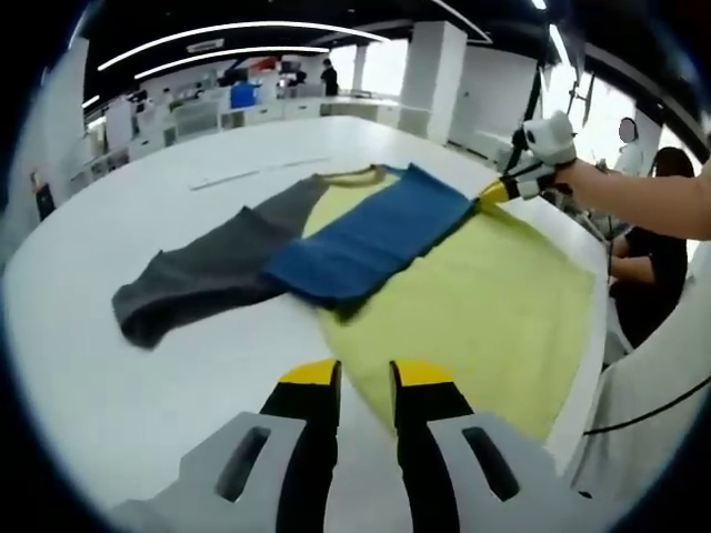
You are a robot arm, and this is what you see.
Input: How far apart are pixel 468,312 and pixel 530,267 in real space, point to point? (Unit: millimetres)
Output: Approx. 143 millimetres.
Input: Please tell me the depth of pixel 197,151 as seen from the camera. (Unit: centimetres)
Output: Approx. 49.7 centimetres.
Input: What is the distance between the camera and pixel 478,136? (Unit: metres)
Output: Approx. 3.850 metres.
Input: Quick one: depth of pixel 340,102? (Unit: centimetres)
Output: Approx. 218.9 centimetres.
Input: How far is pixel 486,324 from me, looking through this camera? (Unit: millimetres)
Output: Approx. 183 millimetres.
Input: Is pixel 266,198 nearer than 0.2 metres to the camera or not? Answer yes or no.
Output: No.
